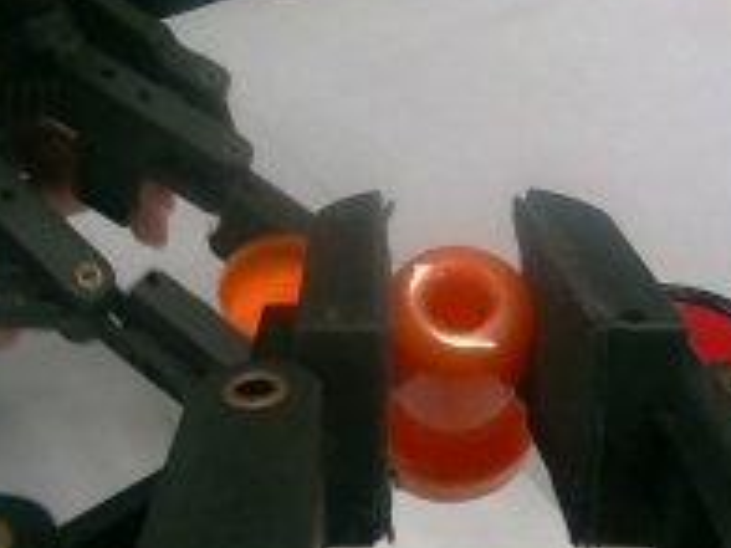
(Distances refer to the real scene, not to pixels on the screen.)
| line length the spot at (x=632, y=24) to the spot at (x=710, y=486) | 40 cm. |
| z offset the spot at (x=117, y=20) from the spot at (x=710, y=486) | 12 cm. |
| the small orange bottle near (x=460, y=370) distance from lens | 9 cm. |
| the spot at (x=389, y=195) vs the spot at (x=367, y=419) nearer | The spot at (x=367, y=419). |
| camera-to-spot at (x=632, y=24) distance | 42 cm. |
| the spot at (x=583, y=307) vs the spot at (x=65, y=404) nearer camera | The spot at (x=583, y=307). |
